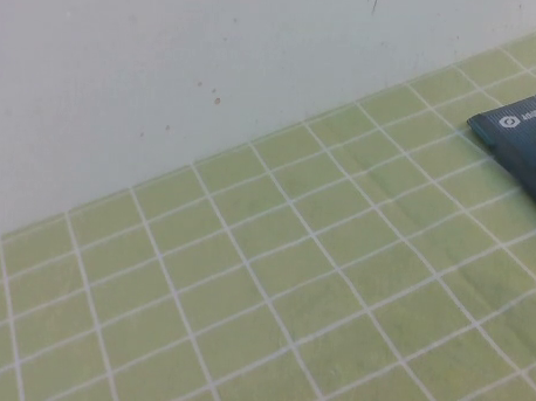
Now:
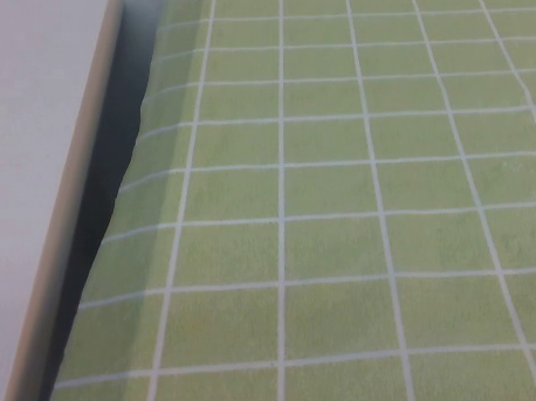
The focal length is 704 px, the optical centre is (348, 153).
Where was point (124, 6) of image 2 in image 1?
out of view
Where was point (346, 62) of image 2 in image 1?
[92, 357]
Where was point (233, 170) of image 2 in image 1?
out of view
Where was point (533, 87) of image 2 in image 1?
[288, 317]
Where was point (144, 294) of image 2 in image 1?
out of view
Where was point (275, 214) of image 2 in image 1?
out of view
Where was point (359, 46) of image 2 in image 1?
[103, 327]
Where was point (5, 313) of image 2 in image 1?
out of view
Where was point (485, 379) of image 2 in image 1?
out of view
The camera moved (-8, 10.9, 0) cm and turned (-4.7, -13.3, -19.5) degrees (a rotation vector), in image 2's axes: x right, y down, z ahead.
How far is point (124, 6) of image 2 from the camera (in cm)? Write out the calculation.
Same point in image 1: out of view, so can't triangulate
Depth ≈ 62.3 cm
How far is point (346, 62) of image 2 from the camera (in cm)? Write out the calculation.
Same point in image 1: (92, 357)
Lens distortion: small
Without the rotation = (92, 357) rotated by (4.7, 13.3, 19.5) degrees = (226, 223)
Parallax in y = 223 − 62 = 161 px
Pixels from centre = 223 − 153 = 70 px
Depth = (focal length × move down − pixels from centre × move ahead) ÷ parallax = (704 × 10.9 − 70 × 0) ÷ 161 = (7673.6 − 0) ÷ 161 = 7673.6 ÷ 161 = 47.7 cm
